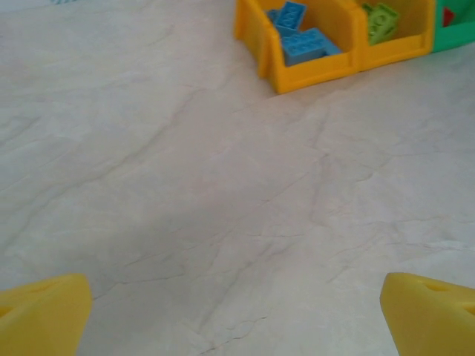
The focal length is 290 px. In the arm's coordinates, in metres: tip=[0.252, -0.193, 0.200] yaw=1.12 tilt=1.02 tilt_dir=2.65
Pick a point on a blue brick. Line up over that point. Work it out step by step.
Blue brick: pixel (289, 20)
Going straight down, the gripper lands at: (220, 333)
Offset right in the image ≈ 0.087 m
Offset up in the image ≈ 0.372 m
Image right, in the arm's axes = (cos(yaw), sin(yaw)) = (cos(1.12), sin(1.12)) = (0.436, 0.900)
Image up, in the arm's axes = (-sin(yaw), cos(yaw)) = (-0.900, 0.436)
Move = offset right × image right + offset up × image up = 0.087 × (0.436, 0.900) + 0.372 × (-0.900, 0.436) = (-0.297, 0.240) m
New position = tip + move = (0.252, -0.193) + (-0.297, 0.240) = (-0.045, 0.047) m
Length of the move = √((-0.297)² + 0.240²) = 0.382 m
Already lined up (within 0.02 m)? 0.382 ≥ 0.02, so no
